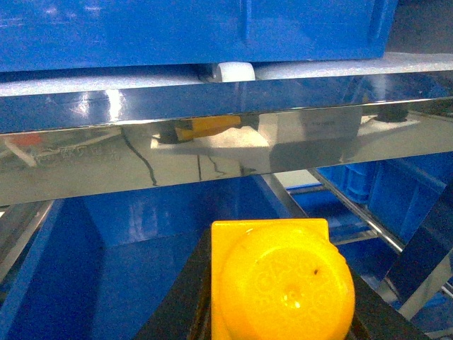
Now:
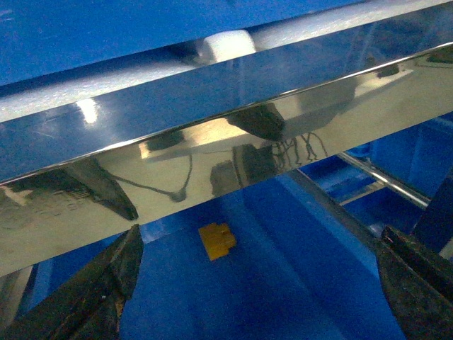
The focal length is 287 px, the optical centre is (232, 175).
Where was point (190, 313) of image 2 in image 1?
hidden
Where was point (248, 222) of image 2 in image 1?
hidden
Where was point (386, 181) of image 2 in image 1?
[380, 232]
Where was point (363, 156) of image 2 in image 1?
[361, 203]
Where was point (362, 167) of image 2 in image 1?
[359, 213]
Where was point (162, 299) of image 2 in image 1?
[140, 296]
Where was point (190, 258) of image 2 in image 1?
[176, 264]
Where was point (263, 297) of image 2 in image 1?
hidden
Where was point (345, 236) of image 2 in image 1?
hidden
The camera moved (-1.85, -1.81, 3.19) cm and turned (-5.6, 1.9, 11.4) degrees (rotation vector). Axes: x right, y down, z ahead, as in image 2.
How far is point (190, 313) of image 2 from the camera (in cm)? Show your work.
Match in image 1: hidden, so can't triangulate
Estimated depth ~ 46.3 cm
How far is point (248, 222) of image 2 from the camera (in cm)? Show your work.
Match in image 1: hidden, so can't triangulate
Estimated depth ~ 60.7 cm
